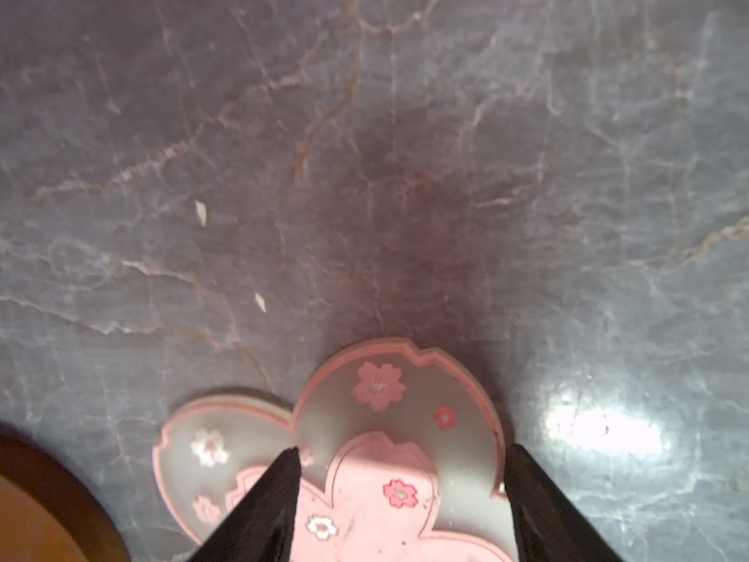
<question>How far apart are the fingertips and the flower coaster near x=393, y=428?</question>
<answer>0.011 m</answer>
